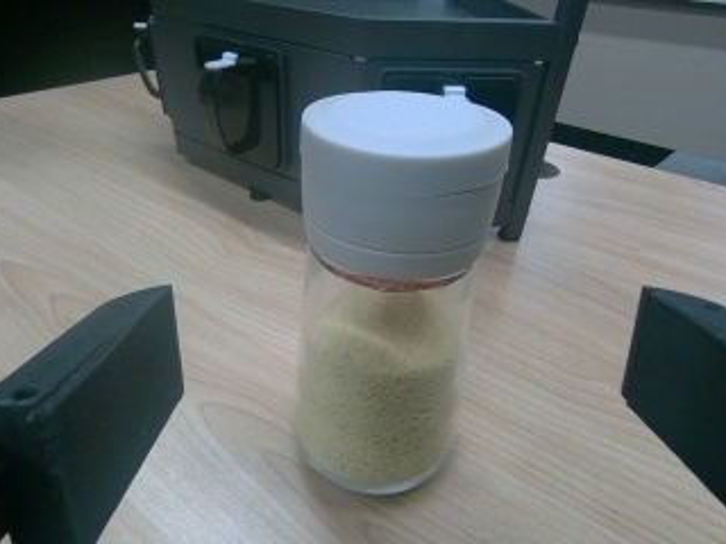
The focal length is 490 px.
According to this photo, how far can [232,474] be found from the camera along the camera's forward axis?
220mm

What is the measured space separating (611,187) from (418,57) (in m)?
0.307

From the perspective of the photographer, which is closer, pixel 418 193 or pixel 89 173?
pixel 418 193

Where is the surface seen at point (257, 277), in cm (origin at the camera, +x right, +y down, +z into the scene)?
(-7.5, 0.4, 35.0)

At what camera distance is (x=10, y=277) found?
1.086 ft

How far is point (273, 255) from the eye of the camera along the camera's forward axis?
37.6 centimetres

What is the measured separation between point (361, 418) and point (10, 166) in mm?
485

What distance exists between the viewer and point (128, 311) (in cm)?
7.8

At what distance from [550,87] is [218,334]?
26.8cm

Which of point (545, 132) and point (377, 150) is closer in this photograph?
point (377, 150)

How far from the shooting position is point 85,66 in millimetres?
840

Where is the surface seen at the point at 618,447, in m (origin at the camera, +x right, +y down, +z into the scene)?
(0.126, 0.087, 0.244)

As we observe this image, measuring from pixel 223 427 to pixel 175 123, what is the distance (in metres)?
0.356

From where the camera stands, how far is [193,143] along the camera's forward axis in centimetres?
48.5

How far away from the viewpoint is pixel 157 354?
0.083 m

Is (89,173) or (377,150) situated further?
(89,173)

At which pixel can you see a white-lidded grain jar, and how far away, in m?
[393,282], 0.157 m

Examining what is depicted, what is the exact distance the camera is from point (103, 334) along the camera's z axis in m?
0.072
